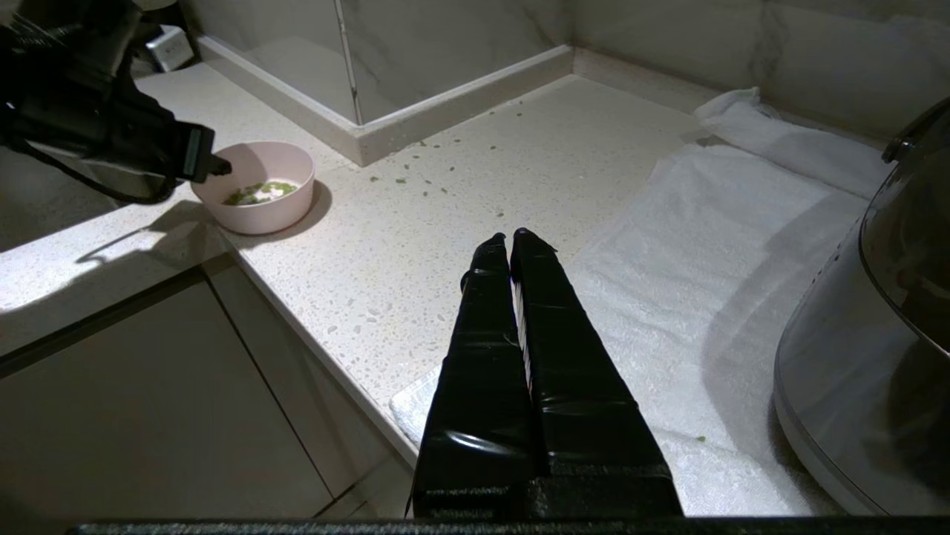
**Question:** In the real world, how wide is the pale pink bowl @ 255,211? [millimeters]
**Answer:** 118 millimeters

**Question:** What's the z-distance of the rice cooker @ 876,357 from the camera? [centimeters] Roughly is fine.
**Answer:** 23 centimeters

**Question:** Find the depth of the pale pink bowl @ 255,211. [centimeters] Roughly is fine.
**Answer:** 46 centimeters

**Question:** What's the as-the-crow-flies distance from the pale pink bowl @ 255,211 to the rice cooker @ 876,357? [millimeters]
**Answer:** 473 millimeters

